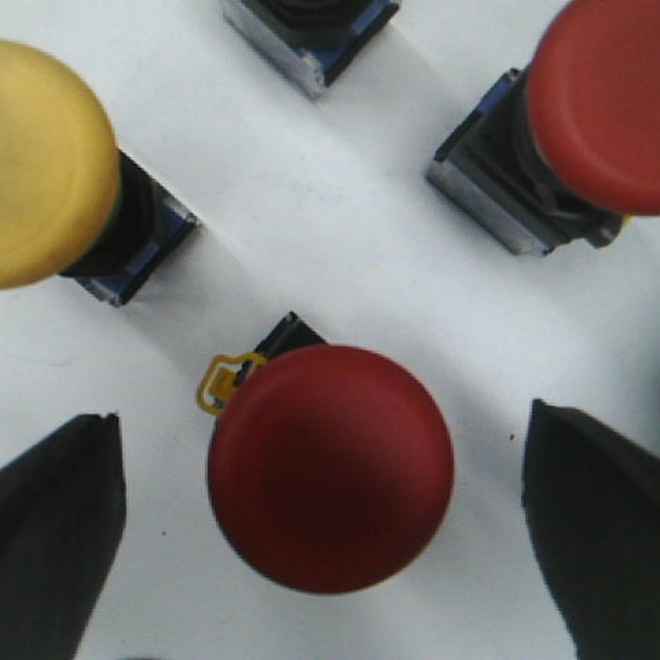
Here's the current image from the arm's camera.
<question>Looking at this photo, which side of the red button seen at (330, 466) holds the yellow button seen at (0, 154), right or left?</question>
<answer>left</answer>
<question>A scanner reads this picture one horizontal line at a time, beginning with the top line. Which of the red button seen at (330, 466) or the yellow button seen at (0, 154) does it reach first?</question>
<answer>the yellow button</answer>
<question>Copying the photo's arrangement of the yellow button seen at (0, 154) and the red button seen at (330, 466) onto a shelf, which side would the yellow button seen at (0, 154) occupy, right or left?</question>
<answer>left</answer>
